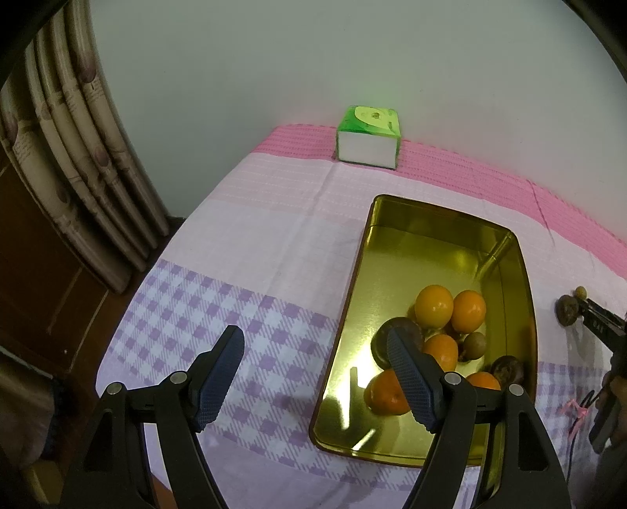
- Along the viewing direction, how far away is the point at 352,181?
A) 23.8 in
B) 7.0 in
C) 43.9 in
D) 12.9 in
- D)
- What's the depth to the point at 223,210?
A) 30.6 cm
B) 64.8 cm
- A)
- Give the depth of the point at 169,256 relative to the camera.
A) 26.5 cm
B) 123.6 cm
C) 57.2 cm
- A)
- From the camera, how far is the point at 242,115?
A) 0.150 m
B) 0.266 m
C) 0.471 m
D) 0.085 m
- C)
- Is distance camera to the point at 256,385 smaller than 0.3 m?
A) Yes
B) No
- A)
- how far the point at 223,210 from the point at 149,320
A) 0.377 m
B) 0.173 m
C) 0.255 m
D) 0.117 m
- B)
